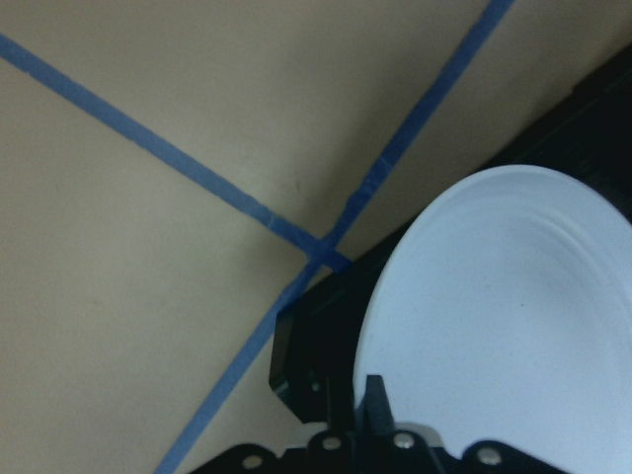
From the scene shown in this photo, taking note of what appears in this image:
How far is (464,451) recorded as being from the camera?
0.11 meters

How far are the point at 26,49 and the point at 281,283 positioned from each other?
0.548 feet

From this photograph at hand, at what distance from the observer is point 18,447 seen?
258 millimetres

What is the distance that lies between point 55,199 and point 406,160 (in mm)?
179

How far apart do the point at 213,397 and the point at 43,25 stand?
8.19 inches

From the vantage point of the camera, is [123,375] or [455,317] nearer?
[455,317]

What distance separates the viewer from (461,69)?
0.744ft

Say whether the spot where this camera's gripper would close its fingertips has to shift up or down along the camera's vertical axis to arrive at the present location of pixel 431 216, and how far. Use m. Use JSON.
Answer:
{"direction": "up", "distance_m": 0.066}

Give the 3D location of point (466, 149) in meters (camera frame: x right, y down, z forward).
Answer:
(0.076, -0.046, 0.234)

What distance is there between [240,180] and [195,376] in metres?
0.11

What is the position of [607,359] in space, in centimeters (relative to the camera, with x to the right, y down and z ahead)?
(14.5, 6.1, 22.8)

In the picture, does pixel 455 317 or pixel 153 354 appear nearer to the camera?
pixel 455 317

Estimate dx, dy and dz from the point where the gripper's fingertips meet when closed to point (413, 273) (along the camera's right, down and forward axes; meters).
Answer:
(0.027, -0.043, 0.030)

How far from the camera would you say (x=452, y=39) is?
22.4 cm

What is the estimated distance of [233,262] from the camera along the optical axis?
243 millimetres

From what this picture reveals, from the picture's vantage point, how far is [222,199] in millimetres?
236

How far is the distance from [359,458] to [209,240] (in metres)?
0.15

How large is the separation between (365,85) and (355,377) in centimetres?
14.3

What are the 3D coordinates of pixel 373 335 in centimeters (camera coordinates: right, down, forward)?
(2.2, 3.8, 18.0)

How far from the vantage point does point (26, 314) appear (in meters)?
0.24

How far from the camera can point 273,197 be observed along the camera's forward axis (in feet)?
0.78

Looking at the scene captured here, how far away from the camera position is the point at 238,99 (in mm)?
226

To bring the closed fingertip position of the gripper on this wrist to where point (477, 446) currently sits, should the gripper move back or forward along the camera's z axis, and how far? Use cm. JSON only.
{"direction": "back", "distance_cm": 5.2}

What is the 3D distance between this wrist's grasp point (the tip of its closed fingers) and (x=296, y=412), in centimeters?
3.1

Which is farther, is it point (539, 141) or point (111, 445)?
point (111, 445)

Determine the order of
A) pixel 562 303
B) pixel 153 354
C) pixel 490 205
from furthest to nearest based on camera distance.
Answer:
pixel 153 354 > pixel 562 303 > pixel 490 205

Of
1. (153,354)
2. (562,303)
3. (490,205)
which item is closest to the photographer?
(490,205)
